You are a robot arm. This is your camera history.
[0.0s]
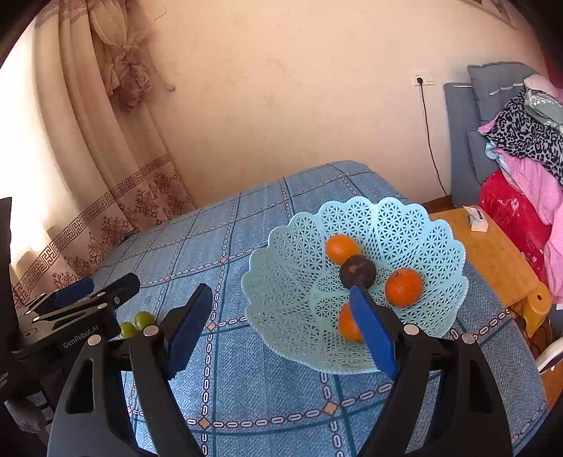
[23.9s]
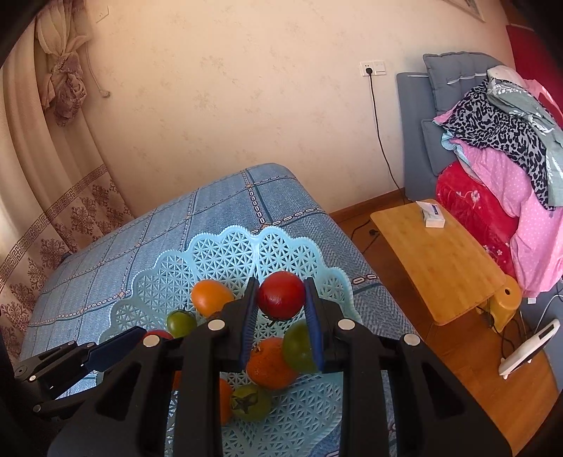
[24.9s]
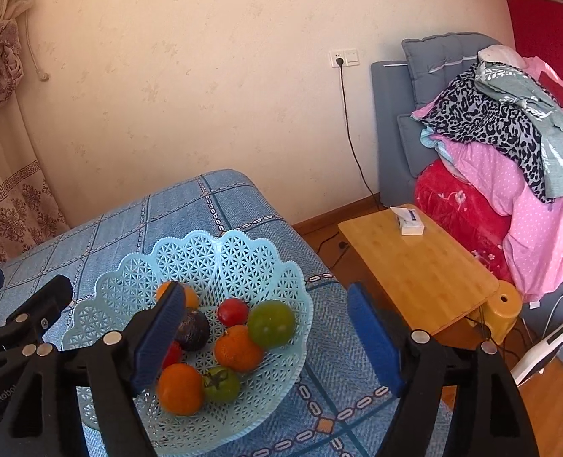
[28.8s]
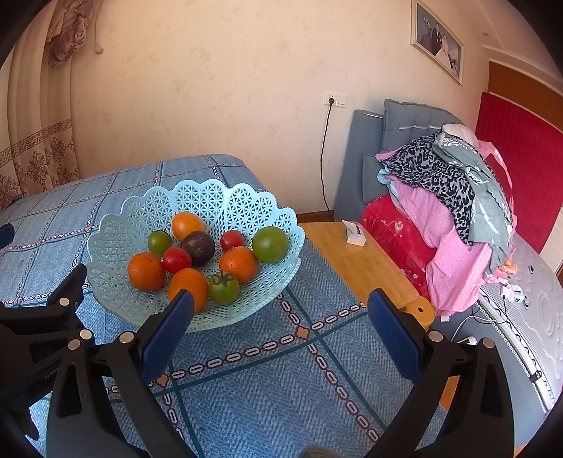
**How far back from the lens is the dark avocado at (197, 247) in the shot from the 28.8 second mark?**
20.4 cm

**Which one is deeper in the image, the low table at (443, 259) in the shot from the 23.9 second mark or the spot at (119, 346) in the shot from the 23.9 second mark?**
the low table at (443, 259) in the shot from the 23.9 second mark

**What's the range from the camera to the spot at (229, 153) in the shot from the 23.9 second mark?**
101.6 cm

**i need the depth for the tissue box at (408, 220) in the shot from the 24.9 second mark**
89.9 cm

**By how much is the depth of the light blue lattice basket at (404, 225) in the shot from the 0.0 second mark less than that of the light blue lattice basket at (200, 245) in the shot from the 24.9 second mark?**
3.5 cm

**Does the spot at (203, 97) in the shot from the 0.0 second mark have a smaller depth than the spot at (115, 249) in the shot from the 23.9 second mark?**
nope

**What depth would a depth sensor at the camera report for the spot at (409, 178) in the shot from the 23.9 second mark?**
121.2 cm

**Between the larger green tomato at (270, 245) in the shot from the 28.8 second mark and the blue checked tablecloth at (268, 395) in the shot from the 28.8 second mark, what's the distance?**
12.5 cm

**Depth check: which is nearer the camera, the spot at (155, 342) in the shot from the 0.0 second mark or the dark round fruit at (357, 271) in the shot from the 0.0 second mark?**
the spot at (155, 342) in the shot from the 0.0 second mark

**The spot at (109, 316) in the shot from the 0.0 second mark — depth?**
8.7 cm

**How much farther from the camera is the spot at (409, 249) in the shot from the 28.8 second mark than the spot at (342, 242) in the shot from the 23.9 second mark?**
78.8 cm

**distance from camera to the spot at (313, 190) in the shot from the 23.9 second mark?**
122.5 cm

